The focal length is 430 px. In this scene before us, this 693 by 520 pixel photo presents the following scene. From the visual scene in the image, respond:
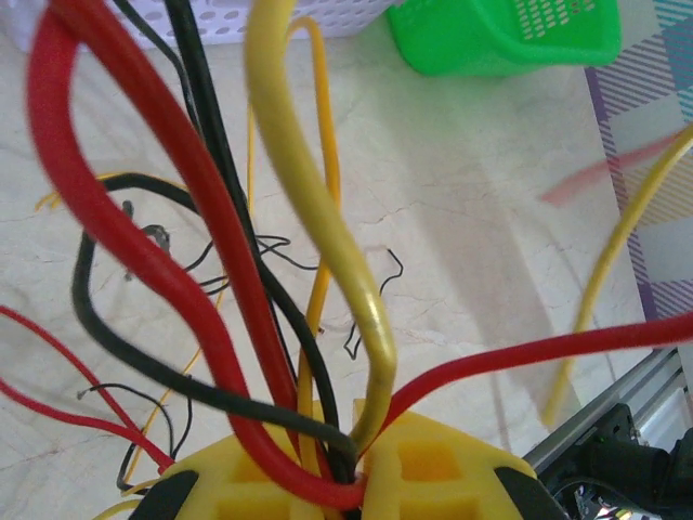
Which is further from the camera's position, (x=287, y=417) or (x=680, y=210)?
(x=680, y=210)

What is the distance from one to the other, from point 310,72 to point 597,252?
16.96 inches

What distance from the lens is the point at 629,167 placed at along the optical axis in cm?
64.3

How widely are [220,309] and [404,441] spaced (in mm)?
194

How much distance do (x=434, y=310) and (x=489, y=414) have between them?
10.9 cm

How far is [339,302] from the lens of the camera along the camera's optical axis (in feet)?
0.975

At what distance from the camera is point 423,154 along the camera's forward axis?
0.371m

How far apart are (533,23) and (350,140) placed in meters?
0.302

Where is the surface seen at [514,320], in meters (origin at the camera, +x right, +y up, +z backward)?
(0.169, -0.057, -0.411)

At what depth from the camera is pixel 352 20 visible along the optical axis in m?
0.304

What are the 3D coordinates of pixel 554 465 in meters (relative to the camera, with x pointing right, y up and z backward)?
(0.207, -0.197, -0.407)

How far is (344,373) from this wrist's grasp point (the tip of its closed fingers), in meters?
0.202

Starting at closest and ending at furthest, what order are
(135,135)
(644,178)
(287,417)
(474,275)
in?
(287,417) < (135,135) < (474,275) < (644,178)

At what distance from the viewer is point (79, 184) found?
43 mm

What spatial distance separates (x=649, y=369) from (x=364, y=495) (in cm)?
66.5

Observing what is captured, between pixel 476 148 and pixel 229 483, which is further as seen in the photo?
pixel 476 148

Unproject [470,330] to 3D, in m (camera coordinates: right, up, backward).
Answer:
(0.114, -0.061, -0.372)

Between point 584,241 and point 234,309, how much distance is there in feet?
1.487

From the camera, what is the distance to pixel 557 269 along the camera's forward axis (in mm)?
471

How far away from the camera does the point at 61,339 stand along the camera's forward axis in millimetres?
202

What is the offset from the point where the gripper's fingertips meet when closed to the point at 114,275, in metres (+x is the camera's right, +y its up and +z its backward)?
(-0.118, 0.028, -0.126)

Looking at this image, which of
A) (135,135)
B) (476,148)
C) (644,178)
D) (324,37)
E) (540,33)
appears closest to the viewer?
(135,135)

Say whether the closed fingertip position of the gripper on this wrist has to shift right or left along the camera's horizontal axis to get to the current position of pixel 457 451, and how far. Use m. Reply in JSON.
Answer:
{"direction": "right", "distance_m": 0.018}

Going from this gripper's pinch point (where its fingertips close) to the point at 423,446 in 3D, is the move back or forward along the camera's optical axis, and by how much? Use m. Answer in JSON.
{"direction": "back", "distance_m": 0.021}

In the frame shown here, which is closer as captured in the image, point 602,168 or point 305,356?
point 305,356

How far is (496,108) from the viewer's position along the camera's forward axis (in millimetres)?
450

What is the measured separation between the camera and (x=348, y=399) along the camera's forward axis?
0.289 metres
